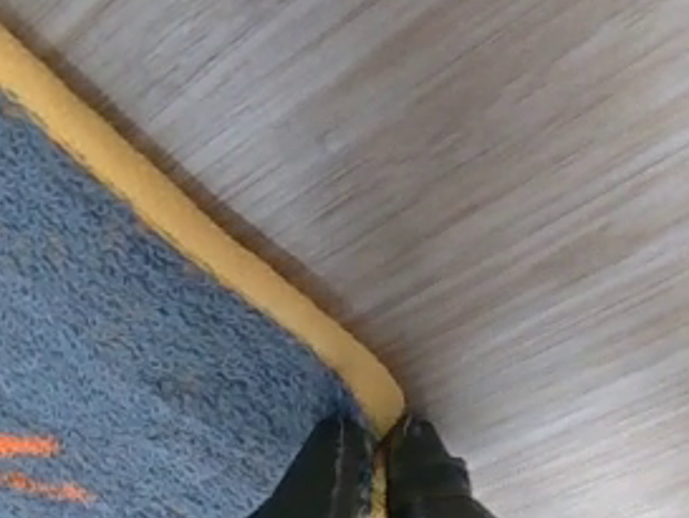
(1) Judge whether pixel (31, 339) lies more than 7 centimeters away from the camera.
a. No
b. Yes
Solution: b
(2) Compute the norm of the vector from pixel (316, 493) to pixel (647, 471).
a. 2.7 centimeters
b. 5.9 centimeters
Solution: b
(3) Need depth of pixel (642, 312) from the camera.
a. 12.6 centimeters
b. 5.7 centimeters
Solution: a
